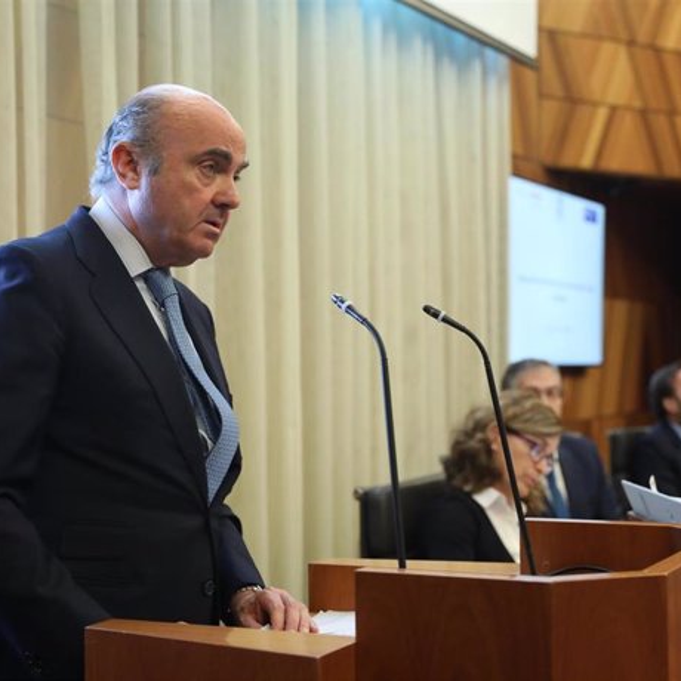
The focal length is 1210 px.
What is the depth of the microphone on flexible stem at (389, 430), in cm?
155.7
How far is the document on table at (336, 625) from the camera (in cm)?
179.9
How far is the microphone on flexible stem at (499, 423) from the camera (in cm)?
157.4
